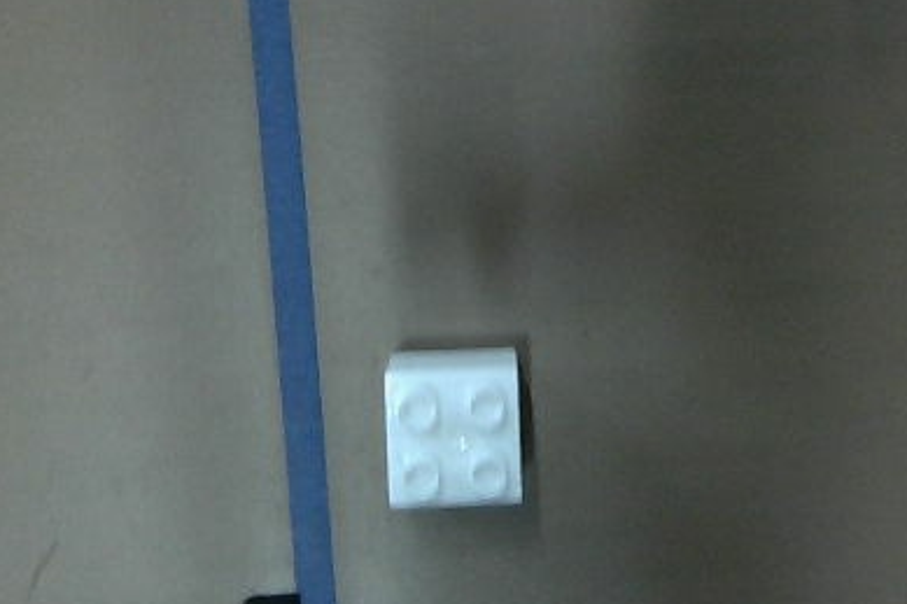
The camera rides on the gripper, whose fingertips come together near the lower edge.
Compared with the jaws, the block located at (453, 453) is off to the left.
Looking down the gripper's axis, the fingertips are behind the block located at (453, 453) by 10 cm.
